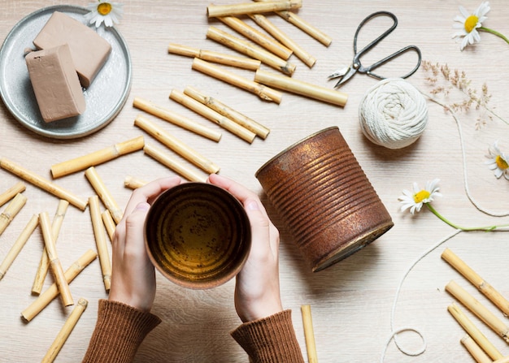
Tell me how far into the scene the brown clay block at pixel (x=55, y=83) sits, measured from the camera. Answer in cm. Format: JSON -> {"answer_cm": 82.7}
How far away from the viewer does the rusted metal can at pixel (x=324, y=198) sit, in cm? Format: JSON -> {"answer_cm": 81.0}
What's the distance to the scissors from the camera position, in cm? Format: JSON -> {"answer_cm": 89.1}
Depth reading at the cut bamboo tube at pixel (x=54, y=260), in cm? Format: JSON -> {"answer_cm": 85.1}
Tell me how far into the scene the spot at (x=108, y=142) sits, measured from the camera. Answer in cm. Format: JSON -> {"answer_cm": 87.9}
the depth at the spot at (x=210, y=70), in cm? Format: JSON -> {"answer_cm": 88.3}
